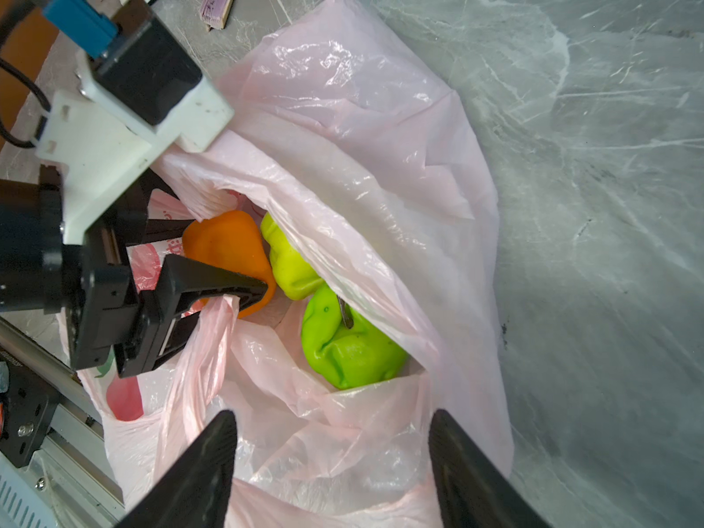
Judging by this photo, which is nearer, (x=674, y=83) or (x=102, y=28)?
(x=102, y=28)

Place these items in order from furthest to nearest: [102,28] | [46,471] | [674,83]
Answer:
[46,471], [674,83], [102,28]

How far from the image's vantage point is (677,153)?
19.2 cm

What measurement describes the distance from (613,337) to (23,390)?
20.49 inches

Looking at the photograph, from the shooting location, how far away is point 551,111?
0.710ft

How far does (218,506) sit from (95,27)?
154mm

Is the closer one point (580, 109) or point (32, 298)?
point (32, 298)

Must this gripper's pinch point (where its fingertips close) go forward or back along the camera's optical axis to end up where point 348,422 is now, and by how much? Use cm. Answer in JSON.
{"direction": "forward", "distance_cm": 5.1}

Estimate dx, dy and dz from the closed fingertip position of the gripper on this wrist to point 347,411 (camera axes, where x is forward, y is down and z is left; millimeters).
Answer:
(52, 20, -5)

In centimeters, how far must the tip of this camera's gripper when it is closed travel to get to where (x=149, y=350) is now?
10.7

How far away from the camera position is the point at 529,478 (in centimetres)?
17.8

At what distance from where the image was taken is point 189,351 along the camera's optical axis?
0.163 metres

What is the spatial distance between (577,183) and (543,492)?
174mm

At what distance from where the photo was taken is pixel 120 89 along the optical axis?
0.343 ft

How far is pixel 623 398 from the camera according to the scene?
175 mm

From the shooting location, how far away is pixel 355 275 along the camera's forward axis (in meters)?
0.121

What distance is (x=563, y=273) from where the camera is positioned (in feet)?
0.637

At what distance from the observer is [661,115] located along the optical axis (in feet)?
0.651

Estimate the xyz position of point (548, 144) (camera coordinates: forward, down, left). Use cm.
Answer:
(21.2, -7.8, -13.5)

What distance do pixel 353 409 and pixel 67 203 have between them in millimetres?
161

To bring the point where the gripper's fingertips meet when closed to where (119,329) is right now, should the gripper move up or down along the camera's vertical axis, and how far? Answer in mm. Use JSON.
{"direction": "up", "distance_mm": 18}

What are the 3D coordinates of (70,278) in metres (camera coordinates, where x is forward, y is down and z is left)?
(0.127, 0.006, 0.130)

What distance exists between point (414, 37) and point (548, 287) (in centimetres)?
22.2

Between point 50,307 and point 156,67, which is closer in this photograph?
point 156,67

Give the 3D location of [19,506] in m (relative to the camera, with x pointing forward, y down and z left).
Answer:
(0.275, 0.224, 0.329)

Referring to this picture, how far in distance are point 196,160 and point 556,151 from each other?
228mm

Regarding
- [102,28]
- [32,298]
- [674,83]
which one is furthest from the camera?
[674,83]
